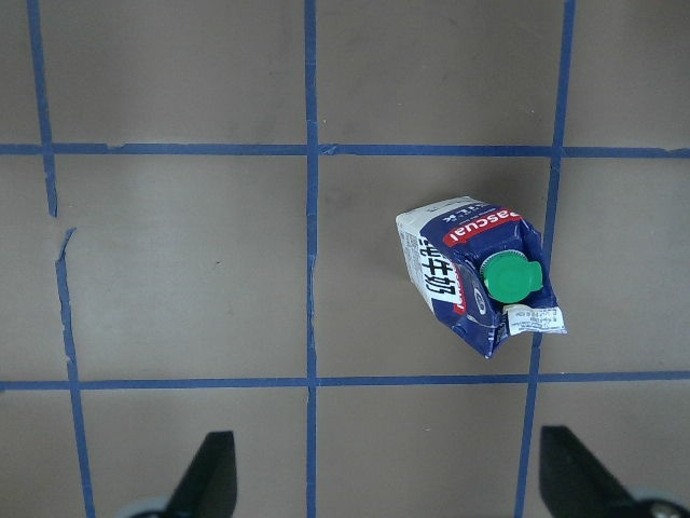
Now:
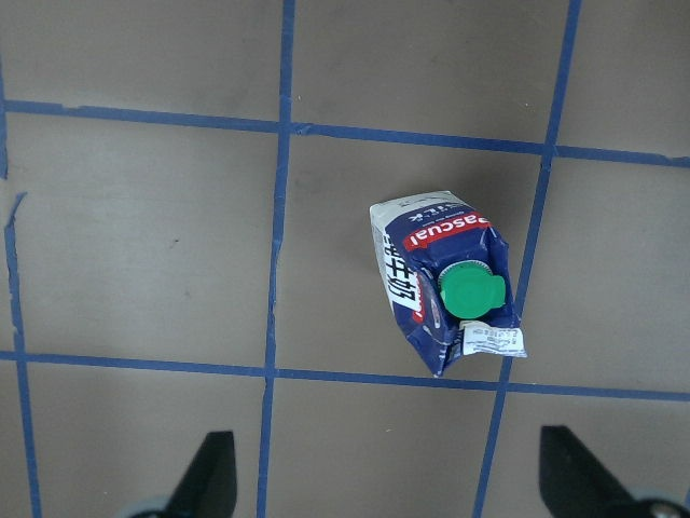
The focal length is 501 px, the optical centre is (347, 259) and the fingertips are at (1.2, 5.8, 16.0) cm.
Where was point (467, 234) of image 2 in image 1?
[502, 227]
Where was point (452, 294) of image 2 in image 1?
[495, 282]
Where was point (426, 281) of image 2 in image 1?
[470, 271]
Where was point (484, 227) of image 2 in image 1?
[516, 220]
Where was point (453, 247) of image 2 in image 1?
[490, 240]
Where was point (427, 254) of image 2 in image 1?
[468, 247]
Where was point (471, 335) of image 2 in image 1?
[515, 317]
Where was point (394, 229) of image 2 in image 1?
[429, 231]
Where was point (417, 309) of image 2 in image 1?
[458, 301]
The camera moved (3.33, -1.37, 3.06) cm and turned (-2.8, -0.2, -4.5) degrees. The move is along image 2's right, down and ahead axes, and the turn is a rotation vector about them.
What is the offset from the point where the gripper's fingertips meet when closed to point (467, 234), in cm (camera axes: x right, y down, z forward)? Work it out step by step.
Same point in image 1: (502, 227)
Lens distortion: small
Corrected for the turn = (502, 227) rotated by (2.8, 0.2, 4.5) degrees = (508, 215)
Disparity in x = 508 - 467 = 41 px
Pixels from centre = 508 - 347 = 161 px
Depth = (focal length · move right - pixels from centre · move ahead) / disparity = (501 · 3.33 - 161 · 3.06) / 41 = (1668.33 - 492.66) / 41 = 1175.67 / 41 = 28.7 cm
Right of the camera = (x - centre x) · depth / focal length = (467 - 347) · 28.7 / 501 = 6.9 cm
Down from the camera = (y - centre y) · depth / focal length = (234 - 259) · 28.7 / 501 = -1.4 cm
From the fingertips = (right, down, depth) - fingertips = (6.9, -1.4, 28.7) - (1.2, 5.8, 16.0) = (5.7, -7.2, 12.7) cm
If I closed now, would that point be between the fingertips? no
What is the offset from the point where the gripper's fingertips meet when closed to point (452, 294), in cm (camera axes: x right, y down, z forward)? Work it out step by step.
Same point in image 1: (495, 282)
Lens distortion: small
Corrected for the turn = (495, 282) rotated by (2.8, 0.2, 4.5) degrees = (495, 269)
Disparity in x = 495 - 452 = 43 px
Pixels from centre = 495 - 347 = 148 px
Depth = (focal length · move right - pixels from centre · move ahead) / disparity = (501 · 3.33 - 148 · 3.06) / 43 = (1668.33 - 452.88) / 43 = 1215.45 / 43 = 28.3 cm
Right of the camera = (x - centre x) · depth / focal length = (452 - 347) · 28.3 / 501 = 5.9 cm
Down from the camera = (y - centre y) · depth / focal length = (294 - 259) · 28.3 / 501 = 2.0 cm
From the fingertips = (right, down, depth) - fingertips = (5.9, 2.0, 28.3) - (1.2, 5.8, 16.0) = (4.7, -3.8, 12.3) cm
If I closed now, would that point be between the fingertips? no
